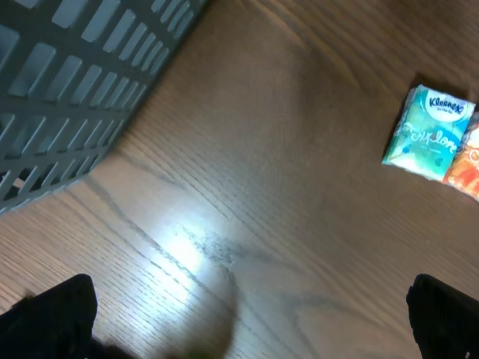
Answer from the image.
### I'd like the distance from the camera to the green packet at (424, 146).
Around 28.4 centimetres

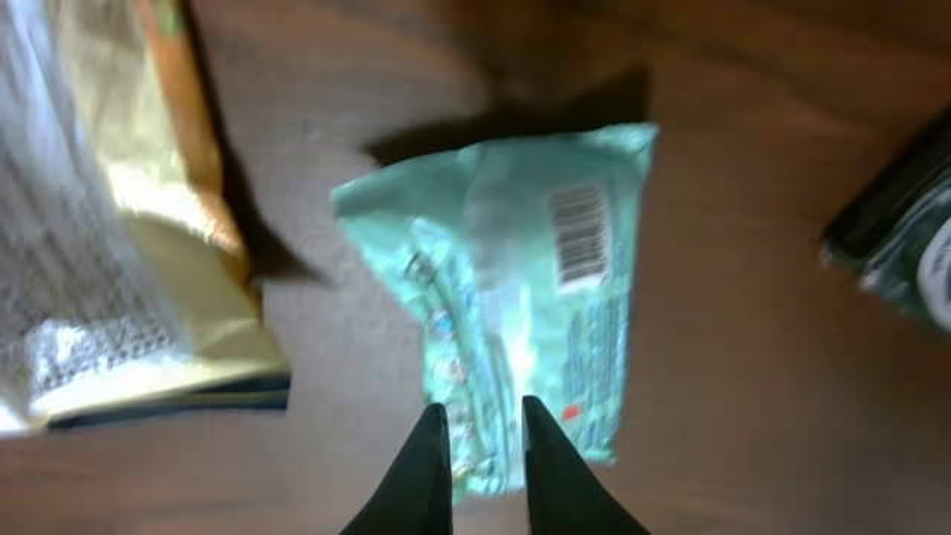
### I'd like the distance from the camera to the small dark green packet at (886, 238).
Around 13.1 centimetres

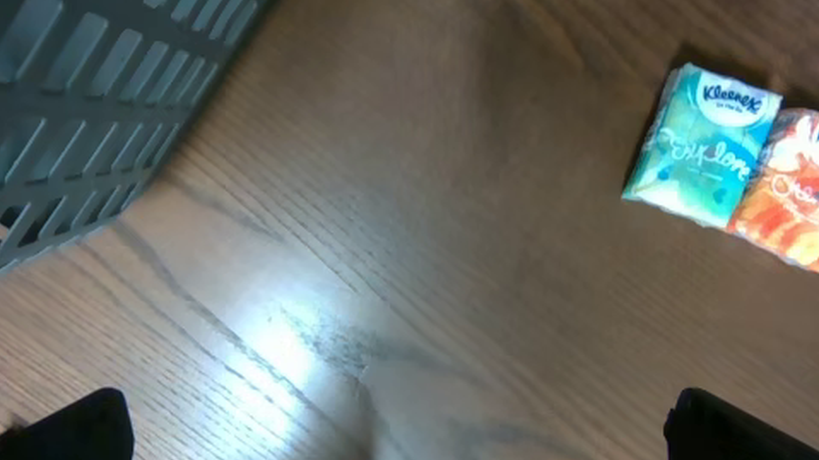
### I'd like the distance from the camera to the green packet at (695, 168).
Around 28.4 centimetres

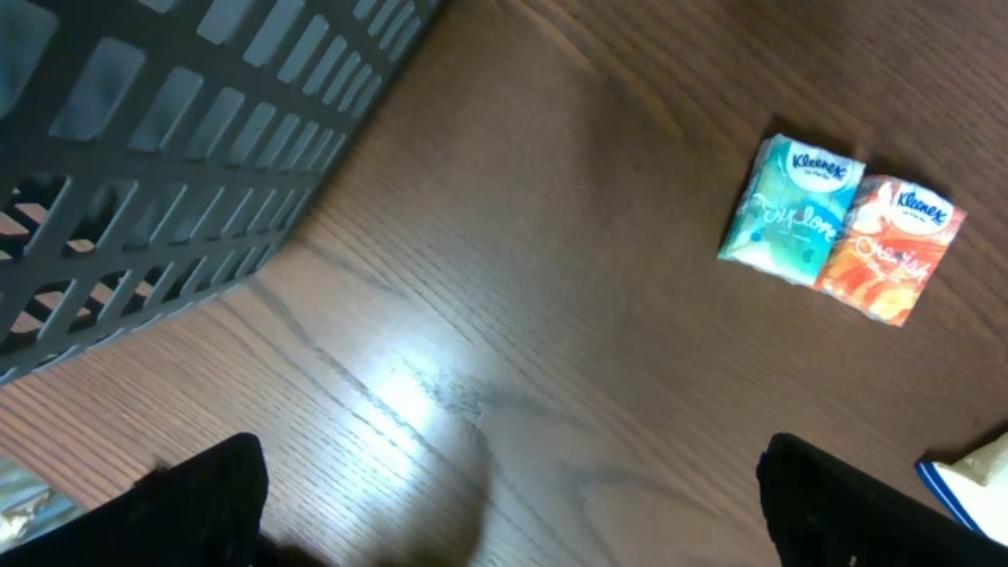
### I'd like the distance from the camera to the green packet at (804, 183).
Around 28.1 centimetres

